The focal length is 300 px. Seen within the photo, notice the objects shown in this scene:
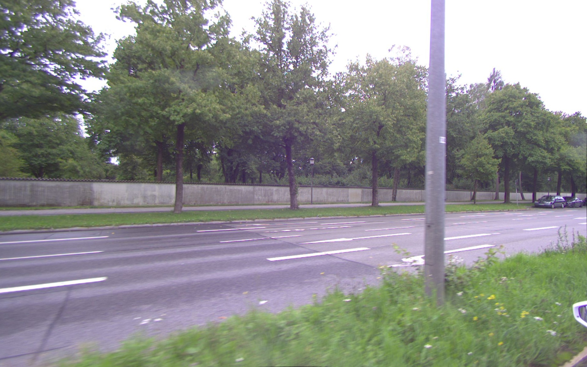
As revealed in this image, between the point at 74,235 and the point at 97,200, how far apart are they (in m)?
16.6

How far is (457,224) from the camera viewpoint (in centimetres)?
1316

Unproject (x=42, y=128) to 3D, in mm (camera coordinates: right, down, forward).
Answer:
(-36611, -7929, 43486)

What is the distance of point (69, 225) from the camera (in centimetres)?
1201

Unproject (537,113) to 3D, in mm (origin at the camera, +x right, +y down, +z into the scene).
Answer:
(27197, -7880, 33915)

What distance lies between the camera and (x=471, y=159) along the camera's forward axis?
32.4 m

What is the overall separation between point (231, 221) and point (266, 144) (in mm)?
5598

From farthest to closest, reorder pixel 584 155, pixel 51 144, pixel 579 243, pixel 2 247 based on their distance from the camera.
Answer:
pixel 51 144 → pixel 584 155 → pixel 2 247 → pixel 579 243

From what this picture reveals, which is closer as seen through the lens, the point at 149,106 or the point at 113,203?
the point at 149,106

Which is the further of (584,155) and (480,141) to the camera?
(584,155)

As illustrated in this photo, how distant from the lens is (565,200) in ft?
125

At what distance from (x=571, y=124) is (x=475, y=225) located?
39348mm

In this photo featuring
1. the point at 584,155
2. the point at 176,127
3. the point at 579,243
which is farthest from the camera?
the point at 584,155

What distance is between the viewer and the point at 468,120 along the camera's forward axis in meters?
27.4

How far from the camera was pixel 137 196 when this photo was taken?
25.5 m

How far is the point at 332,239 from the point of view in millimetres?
8982

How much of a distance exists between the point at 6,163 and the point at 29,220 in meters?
17.0

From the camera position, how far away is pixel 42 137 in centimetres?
4407

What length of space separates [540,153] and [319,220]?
31337 millimetres

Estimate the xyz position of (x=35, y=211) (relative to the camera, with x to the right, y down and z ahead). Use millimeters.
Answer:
(-13815, 1288, 15947)

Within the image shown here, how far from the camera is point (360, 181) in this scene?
39.5m

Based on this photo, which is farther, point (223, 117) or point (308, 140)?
point (308, 140)

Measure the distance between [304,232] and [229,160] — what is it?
2187cm
